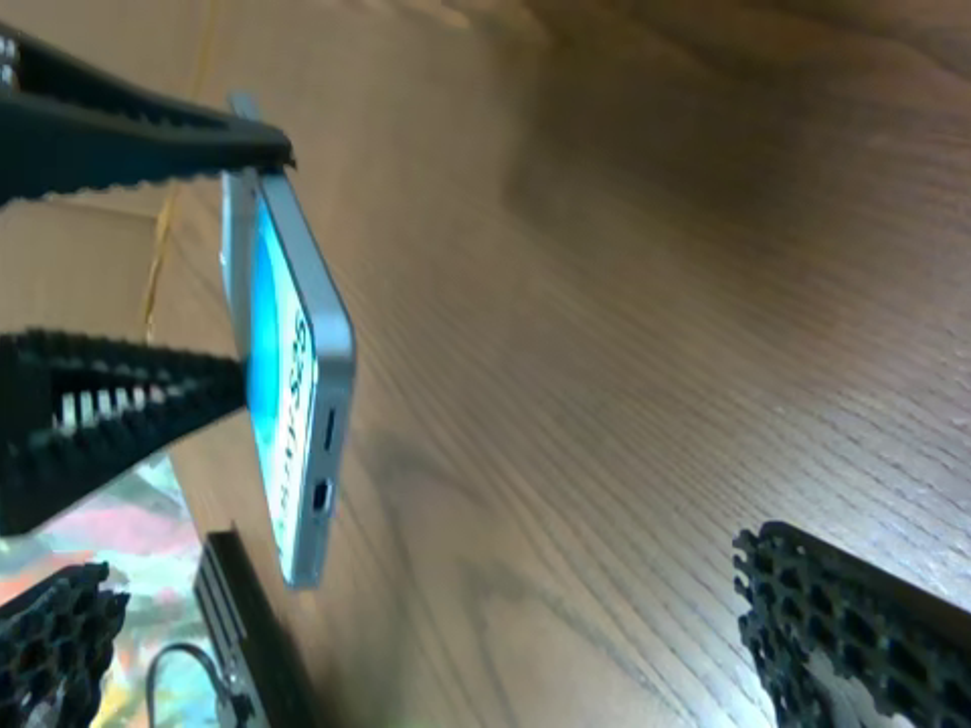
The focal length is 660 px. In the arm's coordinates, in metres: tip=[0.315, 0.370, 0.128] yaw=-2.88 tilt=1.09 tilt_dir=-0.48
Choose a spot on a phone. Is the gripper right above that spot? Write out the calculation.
Phone: at (294, 332)
Where the gripper would land: (822, 558)
Offset right in the picture ≈ -0.027 m
Offset up in the picture ≈ 0.046 m
Picture right, in the arm's axes = (cos(yaw), sin(yaw)) = (cos(-2.88), sin(-2.88)) = (-0.966, -0.259)
Picture up, in the arm's axes = (-sin(yaw), cos(yaw)) = (0.259, -0.966)
Move = offset right × picture right + offset up × picture up = -0.027 × (-0.966, -0.259) + 0.046 × (0.259, -0.966) = (0.038, -0.037) m
New position = tip + move = (0.315, 0.370) + (0.038, -0.037) = (0.353, 0.333) m
Length of the move = √(0.038² + (-0.037)²) = 0.053 m
Lined up (within 0.02 m)? 0.053 ≥ 0.02, so no
